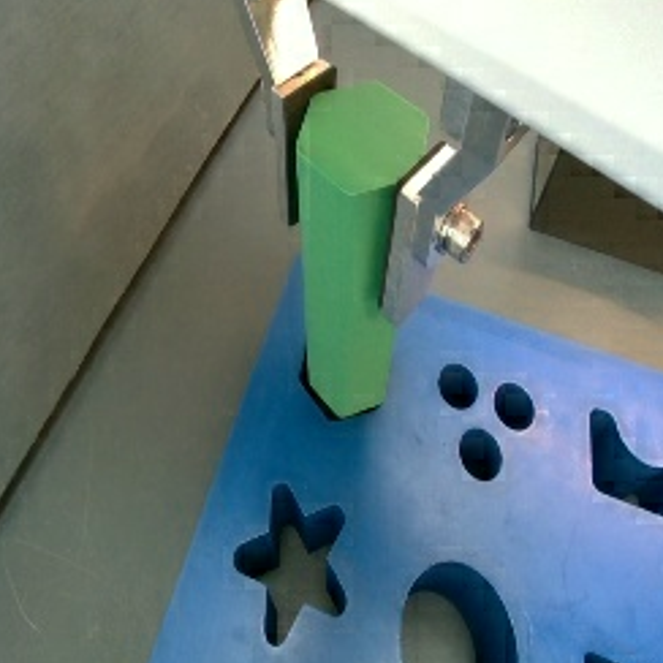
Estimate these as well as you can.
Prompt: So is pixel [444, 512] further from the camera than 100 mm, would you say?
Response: Yes.

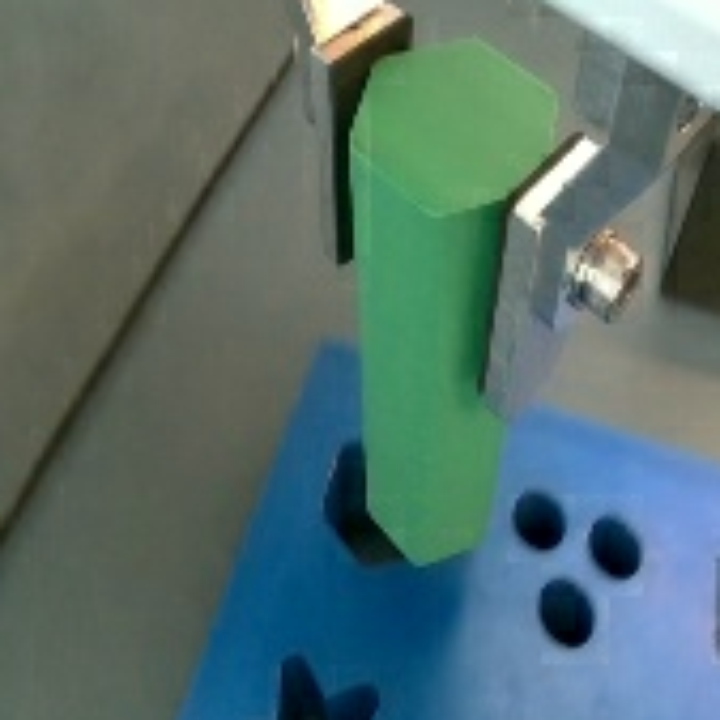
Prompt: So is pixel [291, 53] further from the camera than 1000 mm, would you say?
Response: No.

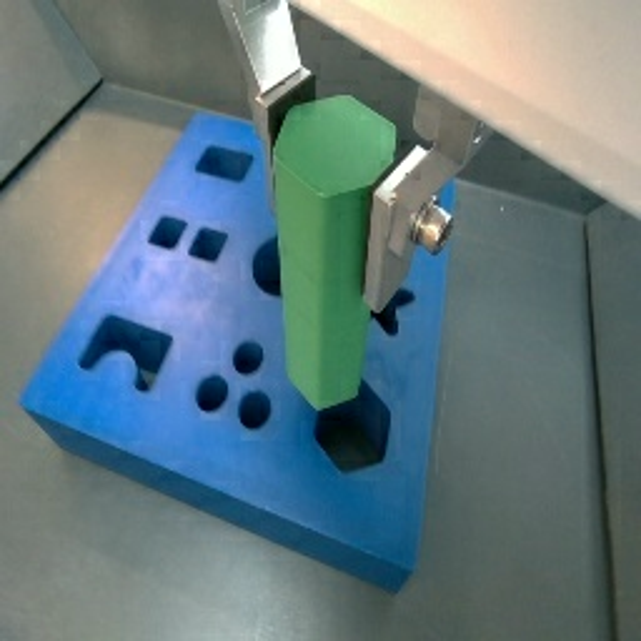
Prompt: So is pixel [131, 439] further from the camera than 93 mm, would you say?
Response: Yes.

